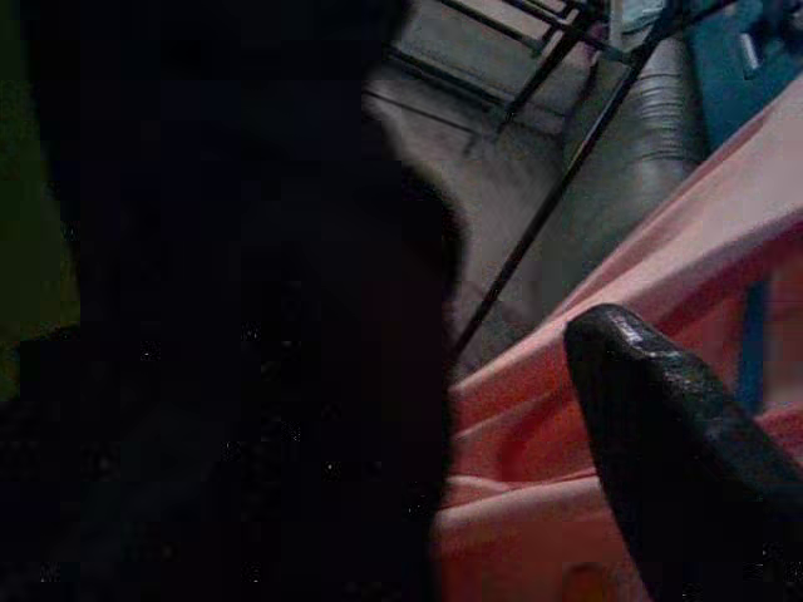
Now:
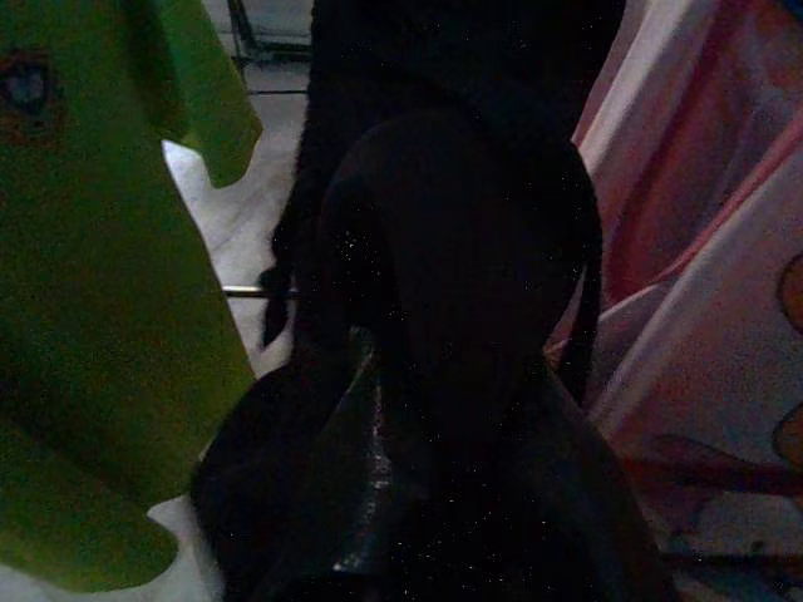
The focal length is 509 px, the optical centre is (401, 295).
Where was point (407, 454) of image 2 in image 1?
on the gripper
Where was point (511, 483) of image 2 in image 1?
on the gripper
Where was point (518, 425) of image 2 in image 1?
on the gripper
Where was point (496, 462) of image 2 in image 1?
on the gripper
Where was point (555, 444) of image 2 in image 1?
on the gripper
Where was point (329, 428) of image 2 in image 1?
on the gripper
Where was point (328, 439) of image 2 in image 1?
on the gripper
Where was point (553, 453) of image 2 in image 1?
on the gripper
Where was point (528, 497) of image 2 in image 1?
on the gripper
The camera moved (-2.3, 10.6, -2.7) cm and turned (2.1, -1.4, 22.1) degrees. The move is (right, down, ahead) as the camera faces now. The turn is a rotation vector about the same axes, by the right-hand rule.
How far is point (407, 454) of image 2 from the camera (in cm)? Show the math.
Same point in image 1: it moves with the camera, so can't triangulate
Estimated depth ≈ 5.7 cm
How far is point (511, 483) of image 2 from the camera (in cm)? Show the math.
Same point in image 1: it moves with the camera, so can't triangulate
Estimated depth ≈ 5.9 cm
